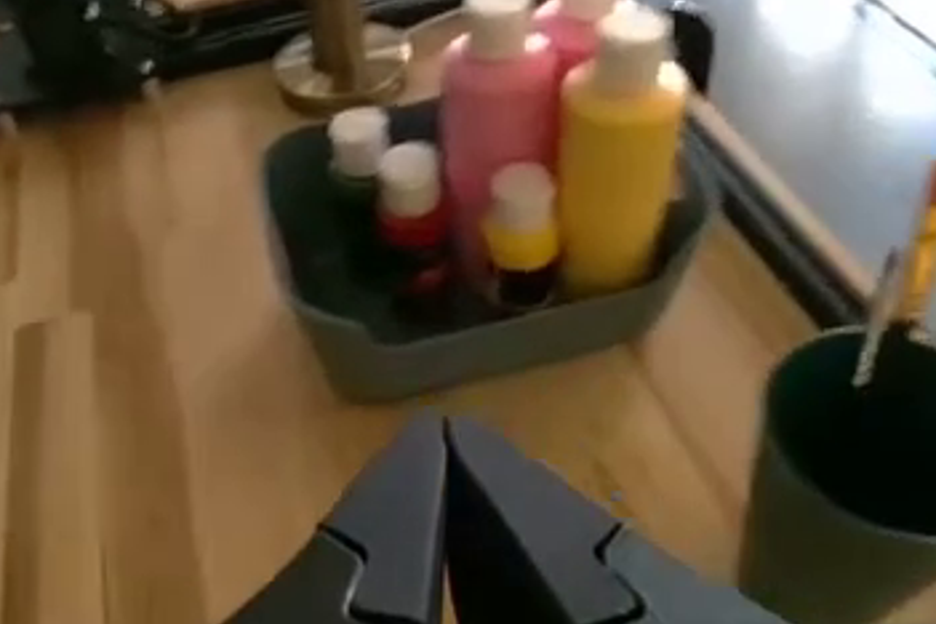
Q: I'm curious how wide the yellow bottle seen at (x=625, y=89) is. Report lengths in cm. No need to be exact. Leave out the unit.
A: 5
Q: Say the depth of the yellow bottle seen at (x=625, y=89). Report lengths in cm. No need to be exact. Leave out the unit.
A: 34
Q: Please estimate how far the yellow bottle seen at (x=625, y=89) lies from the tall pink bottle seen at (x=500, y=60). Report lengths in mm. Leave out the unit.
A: 55
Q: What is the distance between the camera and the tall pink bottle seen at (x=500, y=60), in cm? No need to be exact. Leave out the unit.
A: 37
